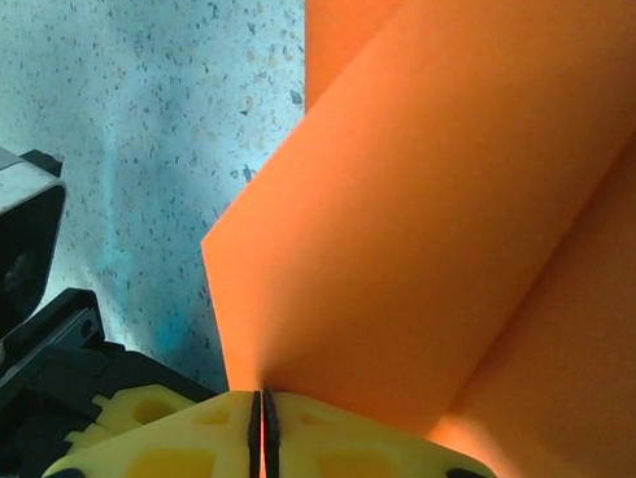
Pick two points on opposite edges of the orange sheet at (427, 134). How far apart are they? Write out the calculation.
True size: about 3.8 cm
Edge pixels: (342, 73), (563, 232)
Size in pixels = sqrt((563 - 342)^2 + (232 - 73)^2) = 272 px
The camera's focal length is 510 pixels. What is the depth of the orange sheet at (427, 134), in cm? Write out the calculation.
Depth = focal length * true size / size in pixels = 510 * 3.8 / 272 = 7.1 cm
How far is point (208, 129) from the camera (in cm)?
14.7
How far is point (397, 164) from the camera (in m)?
0.067
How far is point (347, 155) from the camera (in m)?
0.069
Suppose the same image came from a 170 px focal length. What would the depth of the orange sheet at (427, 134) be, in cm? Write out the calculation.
Depth = focal length * true size / size in pixels = 170 * 3.8 / 272 = 2.4 cm
